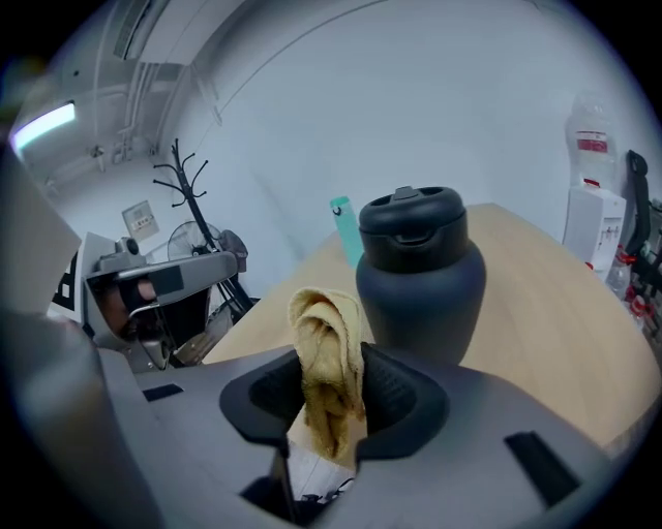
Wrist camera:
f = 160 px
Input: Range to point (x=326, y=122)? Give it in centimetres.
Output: 76.5 centimetres or so.
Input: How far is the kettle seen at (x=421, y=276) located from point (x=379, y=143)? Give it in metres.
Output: I get 0.948 metres.
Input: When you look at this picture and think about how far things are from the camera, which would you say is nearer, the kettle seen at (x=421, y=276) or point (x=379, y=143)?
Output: The kettle seen at (x=421, y=276) is closest.
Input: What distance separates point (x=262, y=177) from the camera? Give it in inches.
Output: Somewhere near 44.9 inches.
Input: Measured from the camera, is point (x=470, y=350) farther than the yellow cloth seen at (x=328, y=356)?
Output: Yes.
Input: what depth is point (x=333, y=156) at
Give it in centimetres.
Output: Point (x=333, y=156) sits about 86.4 centimetres away.
